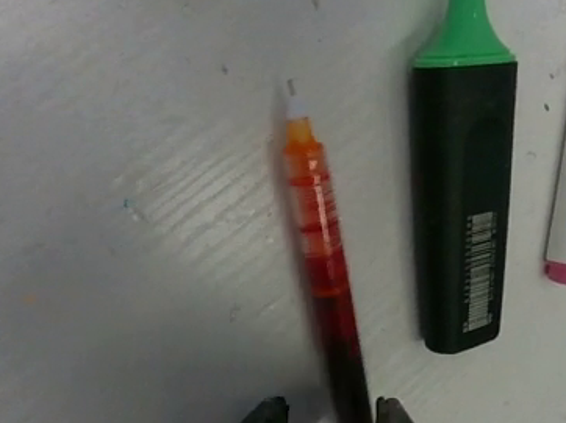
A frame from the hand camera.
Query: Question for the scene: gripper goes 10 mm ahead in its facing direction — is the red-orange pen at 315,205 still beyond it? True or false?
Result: true
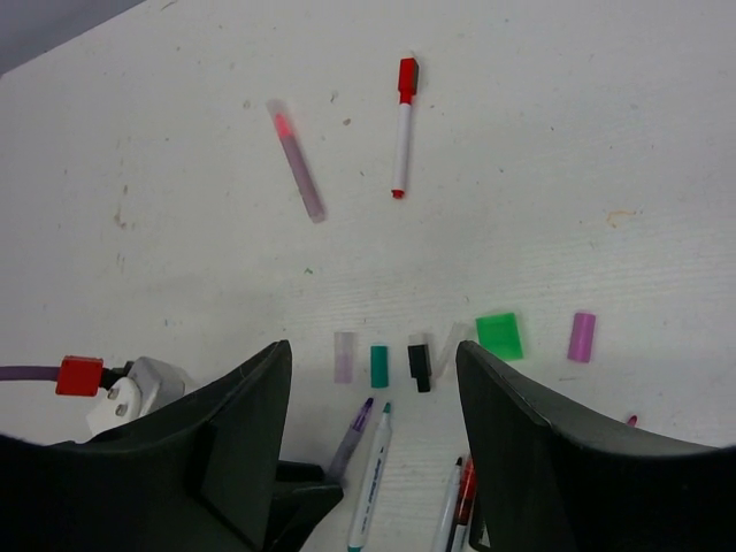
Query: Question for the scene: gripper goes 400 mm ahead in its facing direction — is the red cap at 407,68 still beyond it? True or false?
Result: false
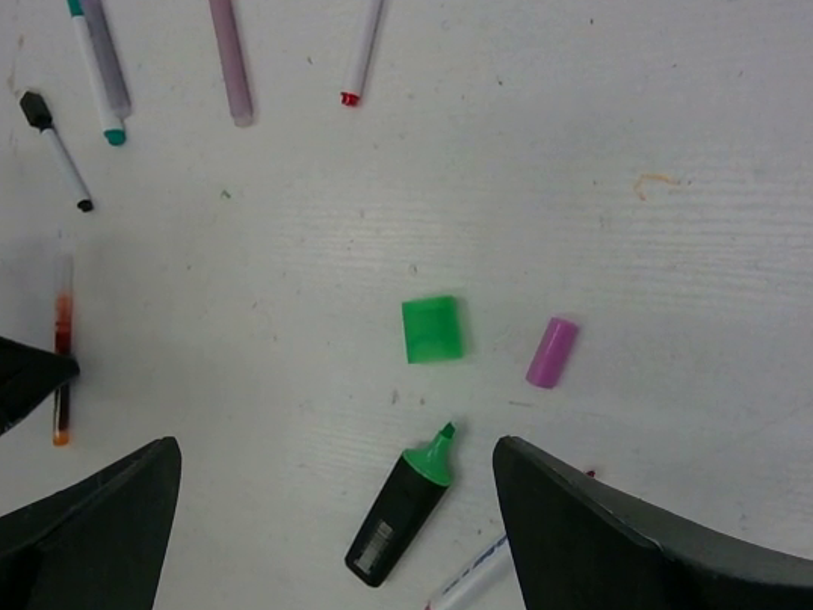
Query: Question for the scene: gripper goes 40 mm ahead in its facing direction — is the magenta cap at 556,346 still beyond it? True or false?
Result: true
